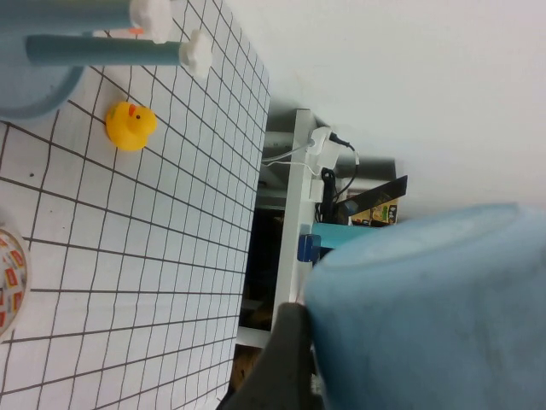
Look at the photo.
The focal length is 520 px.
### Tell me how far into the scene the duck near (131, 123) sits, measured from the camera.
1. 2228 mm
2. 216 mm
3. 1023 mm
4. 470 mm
4.

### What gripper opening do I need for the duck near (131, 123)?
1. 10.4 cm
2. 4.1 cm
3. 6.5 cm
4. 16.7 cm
2.

